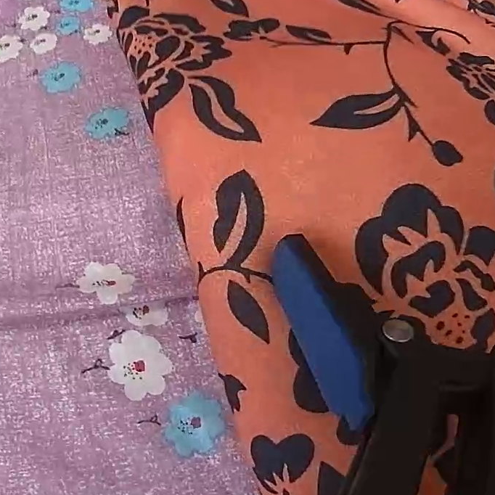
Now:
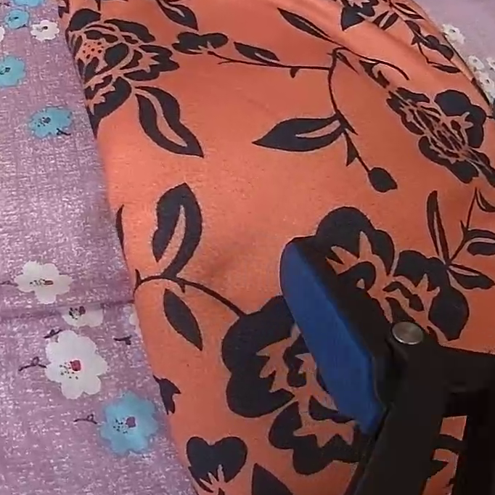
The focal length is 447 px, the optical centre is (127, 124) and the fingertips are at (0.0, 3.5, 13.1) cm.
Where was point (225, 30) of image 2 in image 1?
[276, 15]
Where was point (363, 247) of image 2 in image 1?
[431, 226]
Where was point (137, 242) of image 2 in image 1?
[198, 233]
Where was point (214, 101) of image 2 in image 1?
[269, 85]
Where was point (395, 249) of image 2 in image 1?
[464, 225]
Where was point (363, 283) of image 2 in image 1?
[433, 264]
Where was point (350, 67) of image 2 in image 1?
[406, 38]
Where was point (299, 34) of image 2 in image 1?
[351, 11]
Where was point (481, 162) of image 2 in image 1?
out of view
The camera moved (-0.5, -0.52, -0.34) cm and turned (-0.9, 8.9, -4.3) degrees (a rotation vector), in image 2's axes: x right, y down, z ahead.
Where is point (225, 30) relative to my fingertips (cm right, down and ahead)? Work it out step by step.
Same point in image 1: (276, 15)
Lens distortion: too large to triangulate
Estimated depth ≈ 20.5 cm
Right of the camera = (x − centre x) × depth ÷ focal length = (225 − 127) × 20.5 ÷ 447 = 4.5 cm
Down from the camera = (y − centre y) × depth ÷ focal length = (30 − 124) × 20.5 ÷ 447 = -4.3 cm
From the fingertips = (right, down, depth) − fingertips = (4.5, -4.3, 20.5) − (0.0, 3.5, 13.1) = (4.5, -7.8, 7.4) cm
If I closed now, would that point be between the fingertips? no
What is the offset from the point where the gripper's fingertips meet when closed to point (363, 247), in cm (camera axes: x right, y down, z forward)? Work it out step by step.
Same point in image 1: (431, 226)
Lens distortion: too large to triangulate
Estimated depth ≈ 11.9 cm
Right of the camera ≈ 7.2 cm
Down from the camera ≈ 3.8 cm
From the fingertips = (right, down, depth) − fingertips = (7.2, 3.8, 11.9) − (0.0, 3.5, 13.1) = (7.2, 0.3, -1.2) cm
If I closed now, would that point be between the fingertips? no
